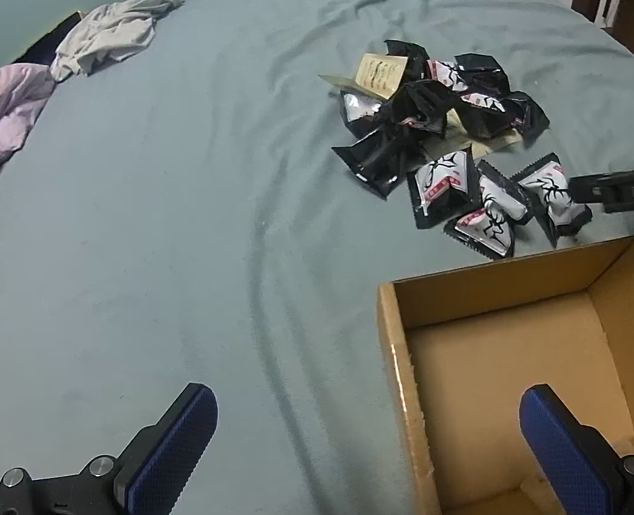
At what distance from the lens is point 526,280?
19.3 centimetres

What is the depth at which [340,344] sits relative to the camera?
23.4 centimetres

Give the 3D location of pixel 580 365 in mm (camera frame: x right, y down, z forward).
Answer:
(178, 72, 197)

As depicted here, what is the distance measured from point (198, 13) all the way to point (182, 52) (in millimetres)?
200

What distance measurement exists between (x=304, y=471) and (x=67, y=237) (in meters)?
0.336

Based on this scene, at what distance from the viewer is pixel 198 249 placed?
0.957ft

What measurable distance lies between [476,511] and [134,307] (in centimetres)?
28.4

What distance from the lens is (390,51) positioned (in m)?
0.356

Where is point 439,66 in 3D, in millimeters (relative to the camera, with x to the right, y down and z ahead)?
(117, -195, 323)

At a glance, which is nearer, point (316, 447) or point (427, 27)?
point (316, 447)

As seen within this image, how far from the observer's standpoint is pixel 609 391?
0.183 m

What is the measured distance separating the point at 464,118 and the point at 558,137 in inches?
4.23

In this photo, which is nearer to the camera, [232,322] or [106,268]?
[232,322]

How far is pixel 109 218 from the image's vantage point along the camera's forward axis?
1.102 feet

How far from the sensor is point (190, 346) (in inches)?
9.86

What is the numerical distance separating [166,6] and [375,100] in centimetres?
69.5

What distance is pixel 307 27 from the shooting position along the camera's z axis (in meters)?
0.463

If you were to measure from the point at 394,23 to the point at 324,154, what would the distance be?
0.909 feet

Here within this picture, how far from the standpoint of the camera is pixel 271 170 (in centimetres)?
32.0

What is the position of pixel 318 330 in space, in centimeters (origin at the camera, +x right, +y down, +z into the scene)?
(0.1, 4.8, 24.1)

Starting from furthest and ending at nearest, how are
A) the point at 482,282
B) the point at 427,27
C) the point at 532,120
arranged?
1. the point at 427,27
2. the point at 532,120
3. the point at 482,282

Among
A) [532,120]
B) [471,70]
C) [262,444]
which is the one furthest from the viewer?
[471,70]

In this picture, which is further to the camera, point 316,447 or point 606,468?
point 316,447
